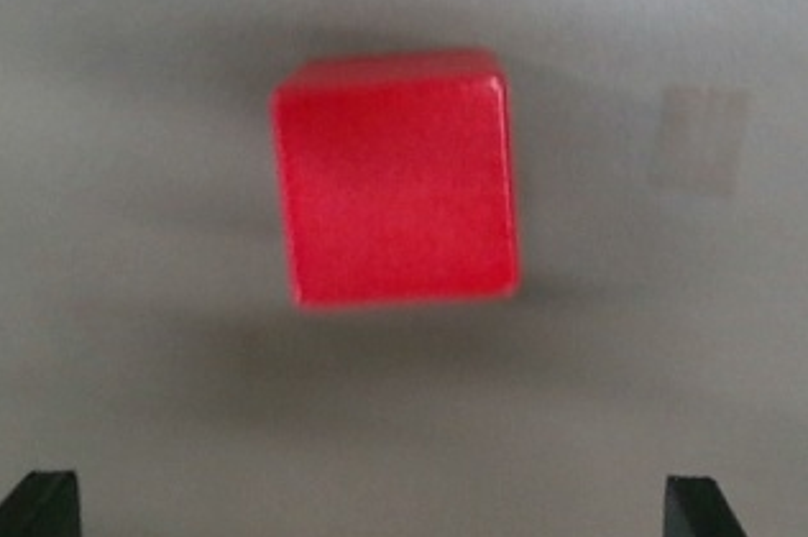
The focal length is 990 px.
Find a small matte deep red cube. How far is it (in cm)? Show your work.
Pixel: (392, 144)
Edges: (283, 186), (510, 171)
Size in the image = sqrt((510 - 283)**2 + (186 - 171)**2) = 227 px
Actual size ~ 5.0 cm
Depth = focal length * actual size / size in the image = 990 * 5.0 / 227 = 21.8 cm
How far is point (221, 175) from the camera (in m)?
0.266
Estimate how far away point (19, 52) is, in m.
0.258
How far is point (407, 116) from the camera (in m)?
0.214
